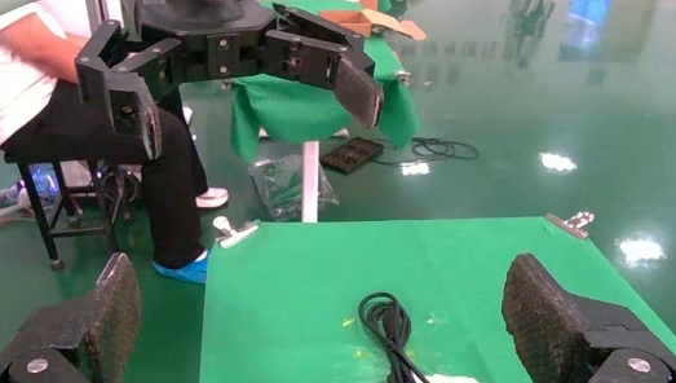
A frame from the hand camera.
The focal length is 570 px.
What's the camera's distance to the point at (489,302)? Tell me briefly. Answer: Roughly 78 centimetres.
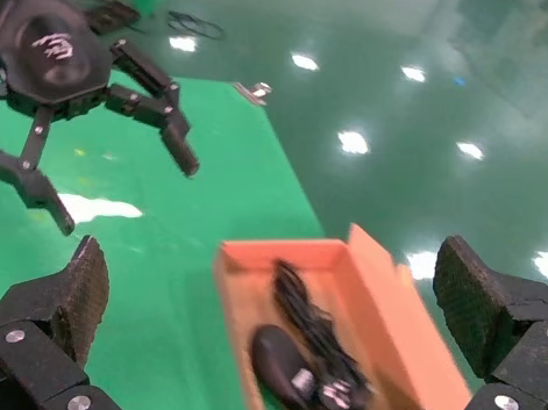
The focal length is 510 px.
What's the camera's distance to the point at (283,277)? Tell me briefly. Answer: Roughly 64 centimetres.
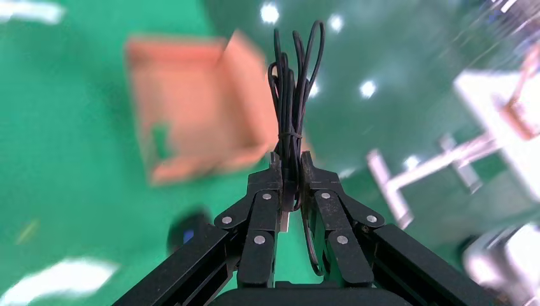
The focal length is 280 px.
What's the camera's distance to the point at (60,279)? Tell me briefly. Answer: Roughly 32 centimetres.
